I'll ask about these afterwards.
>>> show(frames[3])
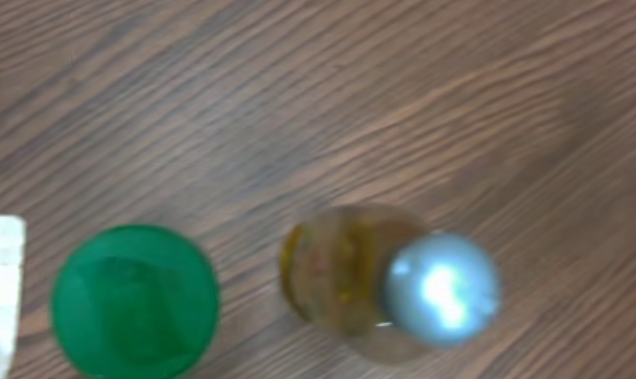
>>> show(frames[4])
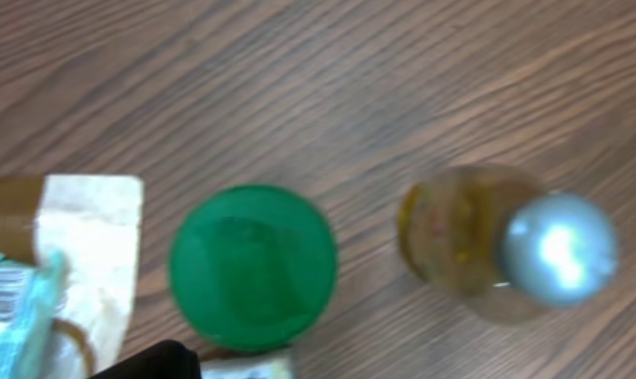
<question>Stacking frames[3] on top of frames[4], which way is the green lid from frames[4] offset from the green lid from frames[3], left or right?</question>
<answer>right</answer>
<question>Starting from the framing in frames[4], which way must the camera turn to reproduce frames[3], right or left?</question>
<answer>right</answer>
